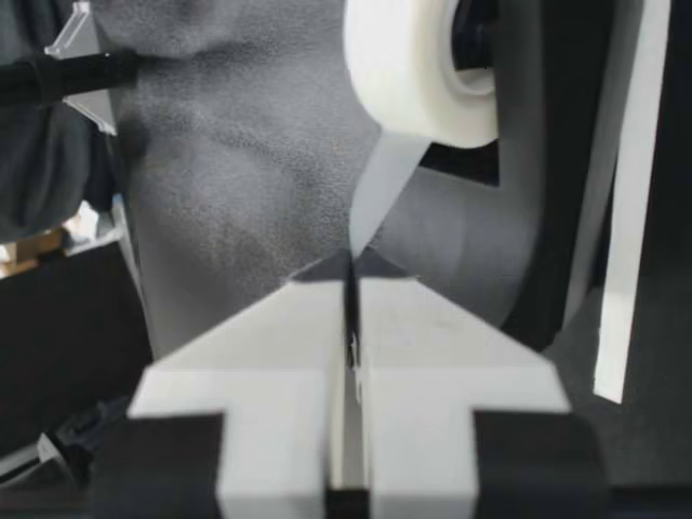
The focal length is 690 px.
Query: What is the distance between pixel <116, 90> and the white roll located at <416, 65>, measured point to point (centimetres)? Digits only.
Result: 28.1
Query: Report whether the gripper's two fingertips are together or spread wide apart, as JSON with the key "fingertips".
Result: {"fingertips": "together"}
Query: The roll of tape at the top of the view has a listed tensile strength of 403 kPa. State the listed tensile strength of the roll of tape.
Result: 403 kPa
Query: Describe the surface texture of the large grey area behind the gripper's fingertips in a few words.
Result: Grainy, leather-like
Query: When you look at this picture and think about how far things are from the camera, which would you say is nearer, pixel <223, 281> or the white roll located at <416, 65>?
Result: white roll located at <416, 65>
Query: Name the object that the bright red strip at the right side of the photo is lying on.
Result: The strip at the right side is white, not red, and it lies on a dark surface.
